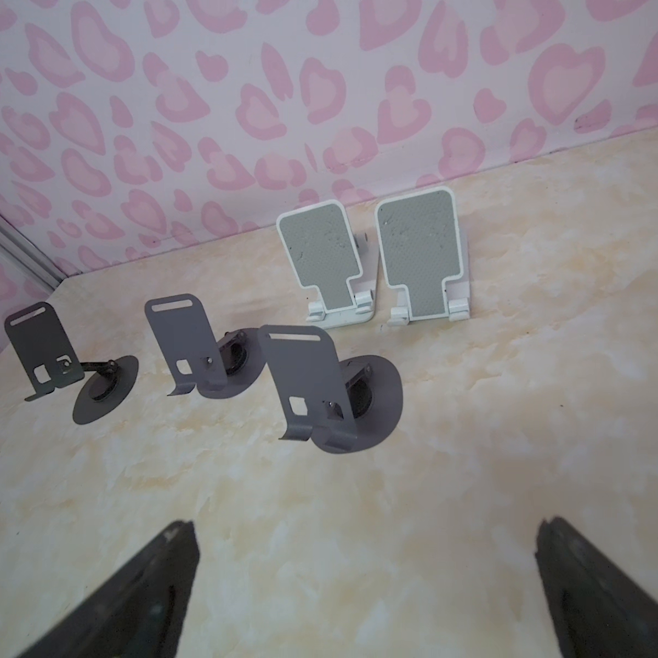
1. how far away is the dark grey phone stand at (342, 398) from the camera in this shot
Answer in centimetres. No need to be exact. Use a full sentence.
Measured from the camera, the dark grey phone stand at (342, 398) is 24 centimeters away.
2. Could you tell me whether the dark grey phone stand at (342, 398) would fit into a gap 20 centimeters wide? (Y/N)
Y
